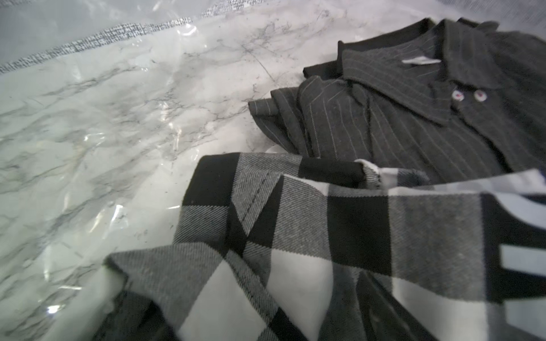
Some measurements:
Input: How far is it from the dark pinstriped shirt located at [414, 112] over to pixel [347, 111]?
Output: 6 centimetres
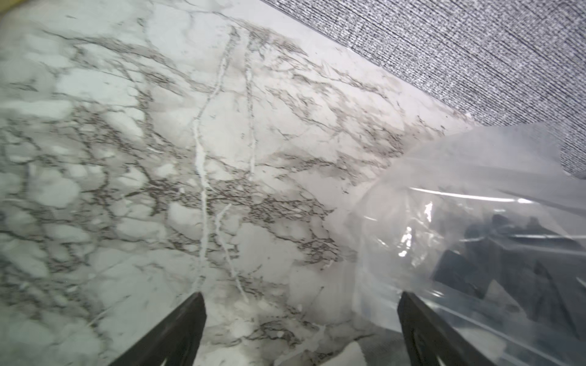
Input: How far is it from pixel [108, 112] over to pixel [297, 298]?
Output: 21 centimetres
